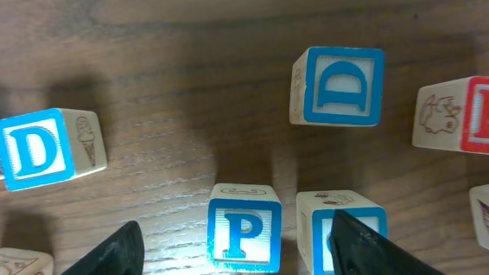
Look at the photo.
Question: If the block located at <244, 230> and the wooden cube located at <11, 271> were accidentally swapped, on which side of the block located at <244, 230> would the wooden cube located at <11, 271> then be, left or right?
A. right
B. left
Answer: A. right

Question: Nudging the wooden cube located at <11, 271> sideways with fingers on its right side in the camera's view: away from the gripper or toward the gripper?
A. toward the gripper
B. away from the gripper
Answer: B. away from the gripper

